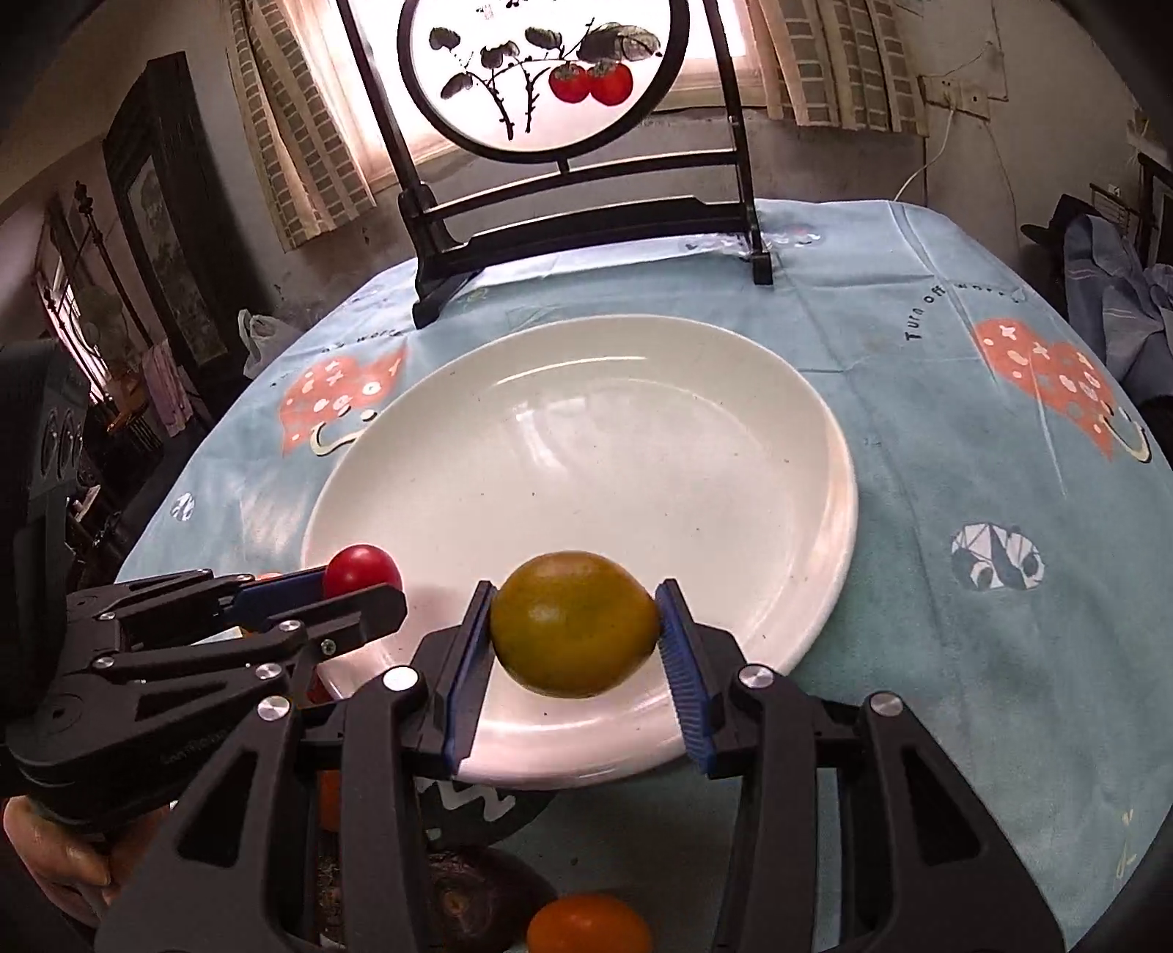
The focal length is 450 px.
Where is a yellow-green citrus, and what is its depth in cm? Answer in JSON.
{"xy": [576, 624], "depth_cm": 9.5}
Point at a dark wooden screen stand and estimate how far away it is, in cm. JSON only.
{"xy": [578, 213], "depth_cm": 39.9}
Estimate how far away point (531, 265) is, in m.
0.473
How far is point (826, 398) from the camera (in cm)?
22.1
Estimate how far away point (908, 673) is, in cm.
11.8
